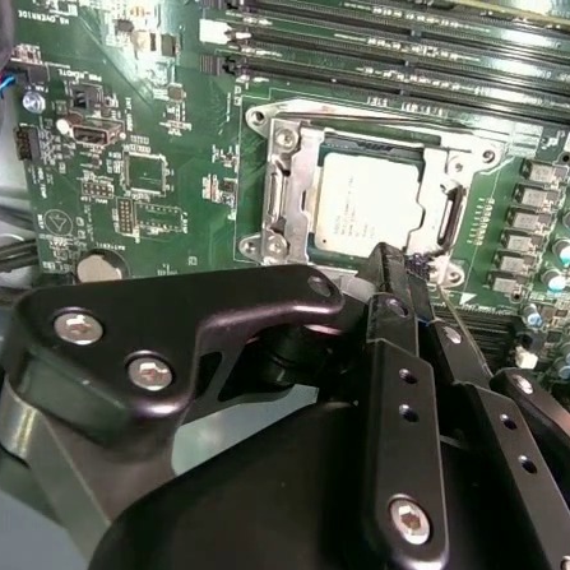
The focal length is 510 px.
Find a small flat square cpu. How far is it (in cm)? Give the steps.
Position in the image: (366, 203)
Opposite edges: (318, 201), (421, 213)
Size in the image = sqrt((421 - 318)^2 + (213 - 201)^2) = 104 px
Actual size: about 4.3 cm
Distance from the camera = focal length * actual size / size in the image = 510 * 4.3 / 104 = 21.1 cm
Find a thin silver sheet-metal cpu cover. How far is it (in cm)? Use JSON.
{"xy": [435, 209], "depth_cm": 21.0}
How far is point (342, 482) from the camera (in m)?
0.074
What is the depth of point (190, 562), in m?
0.055
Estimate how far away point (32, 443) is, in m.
0.071
